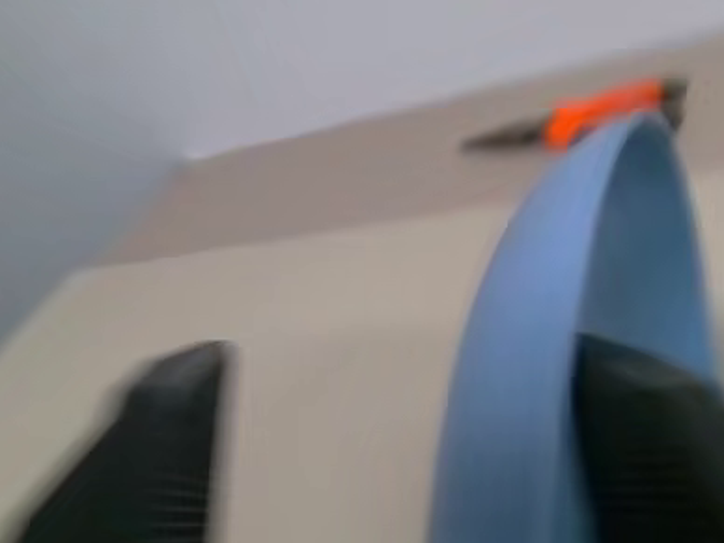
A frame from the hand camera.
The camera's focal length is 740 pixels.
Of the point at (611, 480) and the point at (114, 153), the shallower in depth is the point at (611, 480).
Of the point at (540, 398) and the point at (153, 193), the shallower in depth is the point at (540, 398).
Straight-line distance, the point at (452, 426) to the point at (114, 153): 839 mm.
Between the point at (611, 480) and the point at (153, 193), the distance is 850 mm.
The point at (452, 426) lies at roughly 89 mm from the camera.
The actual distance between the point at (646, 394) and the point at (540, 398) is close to 12 mm.
